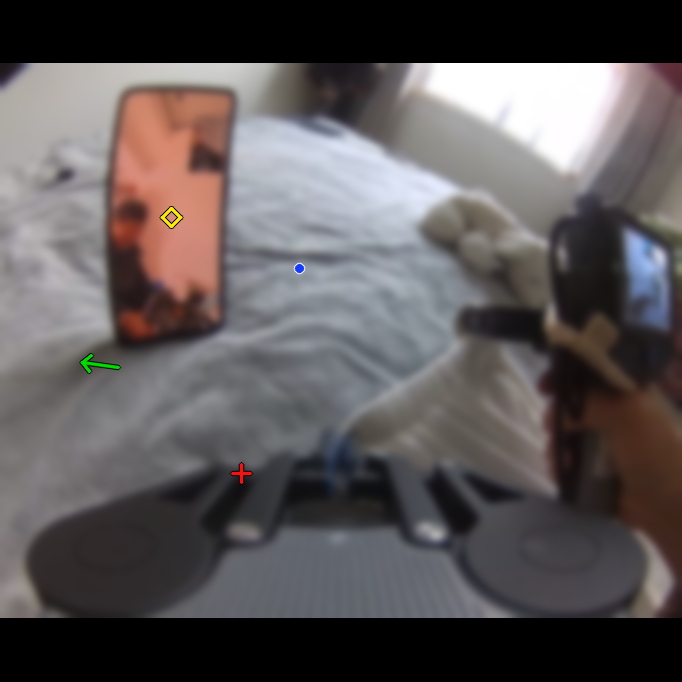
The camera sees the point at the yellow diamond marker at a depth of 15 centimeters.
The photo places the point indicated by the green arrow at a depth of 14 centimeters.
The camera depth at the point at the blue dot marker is 27 centimeters.
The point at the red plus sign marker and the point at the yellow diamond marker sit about 15 centimeters from each other.
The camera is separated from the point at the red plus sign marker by 9 centimeters.
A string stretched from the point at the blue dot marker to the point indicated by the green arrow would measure 19 centimeters.
